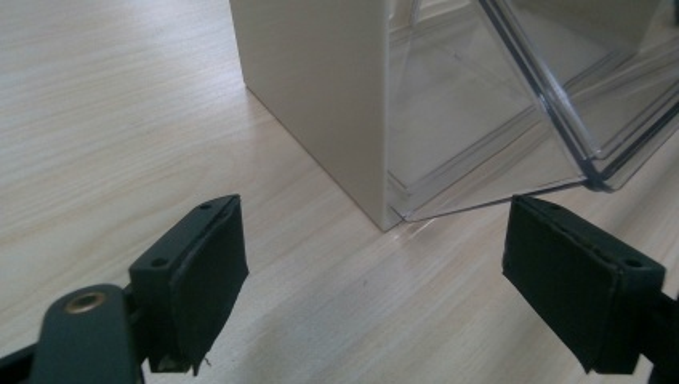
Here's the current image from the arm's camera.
The z-distance from the camera to the spot at pixel (223,44) is 23.3 cm.
The depth gap between the spot at pixel (357,130) and the farther spot at pixel (44,34) is 9.1 cm.
In the comparison between the beige side panel located at (321,96) and the spot at pixel (215,119), the closer to the camera is the beige side panel located at (321,96).
From the look of it, the spot at pixel (415,325) is 13.3 cm from the camera.
From the viewpoint of this photo, the spot at pixel (356,242) is 15.2 cm away.
The spot at pixel (405,292) lies at roughly 14.1 cm from the camera.
